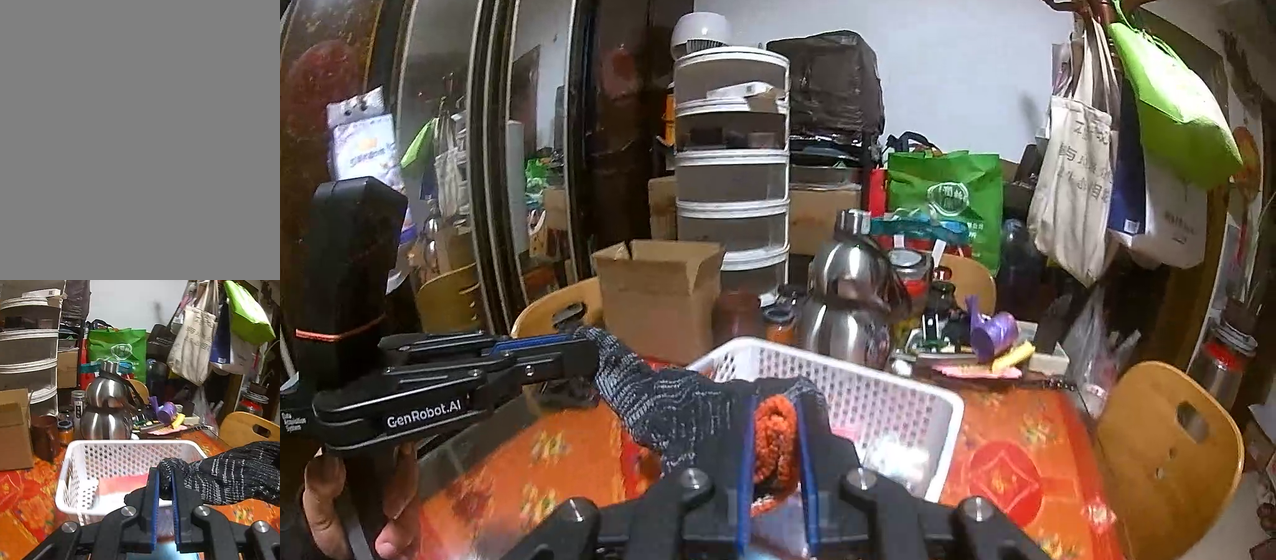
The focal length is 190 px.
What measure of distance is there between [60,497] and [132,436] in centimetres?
44.8

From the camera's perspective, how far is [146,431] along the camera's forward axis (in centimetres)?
70.8

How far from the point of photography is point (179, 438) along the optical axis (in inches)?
29.67

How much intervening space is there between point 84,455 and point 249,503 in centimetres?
45.3

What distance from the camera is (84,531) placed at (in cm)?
7.2

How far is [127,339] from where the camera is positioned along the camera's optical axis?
1.113 m

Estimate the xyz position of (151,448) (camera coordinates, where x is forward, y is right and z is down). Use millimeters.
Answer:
(465, 29, 70)

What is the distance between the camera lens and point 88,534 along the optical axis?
0.070 m

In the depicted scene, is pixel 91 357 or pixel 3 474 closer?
pixel 3 474

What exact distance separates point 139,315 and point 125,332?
17.07 inches

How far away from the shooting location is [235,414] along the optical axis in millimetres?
873

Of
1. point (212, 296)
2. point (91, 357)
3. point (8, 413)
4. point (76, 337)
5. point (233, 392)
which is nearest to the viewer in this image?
point (8, 413)

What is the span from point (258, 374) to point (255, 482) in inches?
100.40

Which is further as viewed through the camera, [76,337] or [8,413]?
[76,337]

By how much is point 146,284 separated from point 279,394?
2784 millimetres

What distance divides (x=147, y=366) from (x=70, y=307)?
652 mm

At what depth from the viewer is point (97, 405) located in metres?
0.534

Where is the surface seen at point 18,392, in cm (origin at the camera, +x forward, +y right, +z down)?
(49.0, -37.2, -8.2)

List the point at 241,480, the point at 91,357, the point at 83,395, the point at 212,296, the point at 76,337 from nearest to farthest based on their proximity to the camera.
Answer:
the point at 241,480 → the point at 83,395 → the point at 212,296 → the point at 76,337 → the point at 91,357

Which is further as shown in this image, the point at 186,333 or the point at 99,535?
the point at 186,333

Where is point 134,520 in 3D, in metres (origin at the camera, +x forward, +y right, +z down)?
(0.078, -0.004, 0.045)

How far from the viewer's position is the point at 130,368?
46.13 inches

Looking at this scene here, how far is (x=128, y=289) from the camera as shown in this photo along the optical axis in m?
1.275
